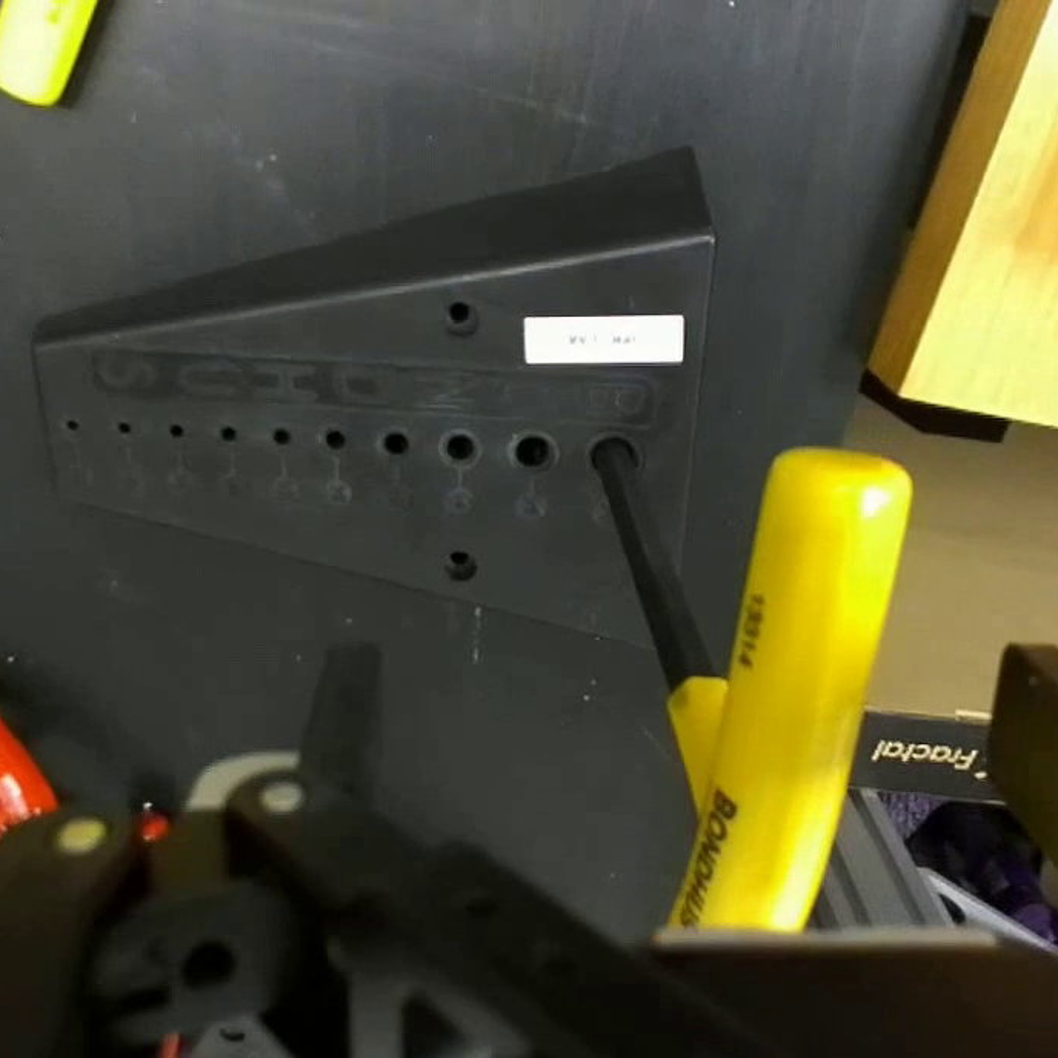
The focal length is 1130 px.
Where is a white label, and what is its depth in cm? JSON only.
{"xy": [568, 340], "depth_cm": 30.7}
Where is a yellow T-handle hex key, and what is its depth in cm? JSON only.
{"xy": [766, 725], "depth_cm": 16.0}
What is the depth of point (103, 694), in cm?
40.6
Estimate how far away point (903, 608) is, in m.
0.61
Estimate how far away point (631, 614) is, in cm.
34.7
